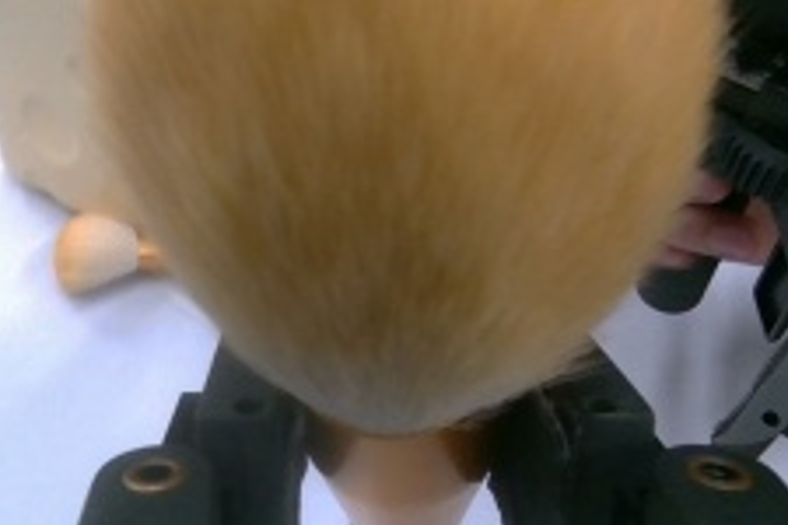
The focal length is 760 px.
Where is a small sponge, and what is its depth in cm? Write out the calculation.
Position in the image: (99, 253)
Edges: (92, 214), (112, 281)
Apparent span = sqrt((112 - 92)**2 + (281 - 214)**2) = 70 px
Real span ~ 2.7 cm
Distance = focal length * real span / apparent span = 760 * 2.7 / 70 = 29.3 cm
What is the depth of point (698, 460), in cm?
7.2
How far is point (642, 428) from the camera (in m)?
0.07
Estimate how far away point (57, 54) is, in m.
0.26
